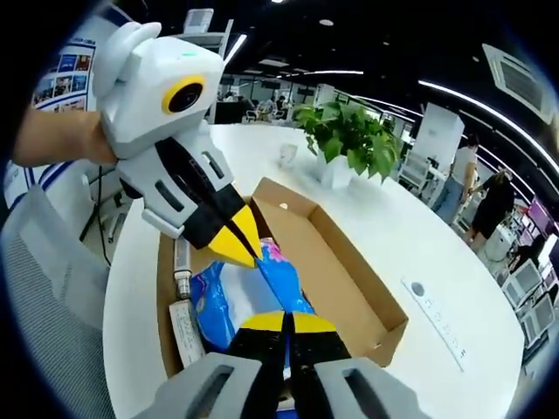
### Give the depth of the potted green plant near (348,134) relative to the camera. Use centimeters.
47.7

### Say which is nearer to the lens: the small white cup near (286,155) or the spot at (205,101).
spot at (205,101)

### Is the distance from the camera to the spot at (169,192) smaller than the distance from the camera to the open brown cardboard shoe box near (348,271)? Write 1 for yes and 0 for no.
1

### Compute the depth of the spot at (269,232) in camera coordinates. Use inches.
10.1

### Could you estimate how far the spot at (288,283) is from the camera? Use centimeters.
14.3

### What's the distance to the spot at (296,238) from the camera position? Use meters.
0.291

